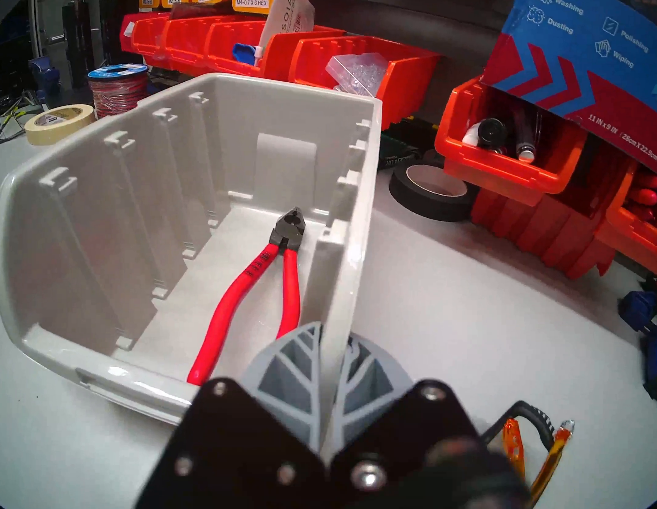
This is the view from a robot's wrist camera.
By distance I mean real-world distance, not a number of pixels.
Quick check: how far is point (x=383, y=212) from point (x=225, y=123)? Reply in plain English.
The actual distance between point (x=383, y=212) and point (x=225, y=123) is close to 0.190 m.

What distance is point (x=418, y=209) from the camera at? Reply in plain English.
The range from the camera to point (x=418, y=209) is 0.343 m.

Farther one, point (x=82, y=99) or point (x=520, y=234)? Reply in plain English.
Comparing how far point (x=82, y=99) and point (x=520, y=234) are from the camera, the farther is point (x=82, y=99).

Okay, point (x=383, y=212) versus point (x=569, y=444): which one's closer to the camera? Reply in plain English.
Measured from the camera, the closer of point (x=383, y=212) and point (x=569, y=444) is point (x=569, y=444).

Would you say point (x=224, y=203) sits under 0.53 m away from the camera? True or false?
True

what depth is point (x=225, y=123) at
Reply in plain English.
The depth of point (x=225, y=123) is 0.247 m.

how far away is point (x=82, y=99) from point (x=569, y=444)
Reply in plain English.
The straight-line distance between point (x=569, y=444) and point (x=82, y=99) is 0.837 m.

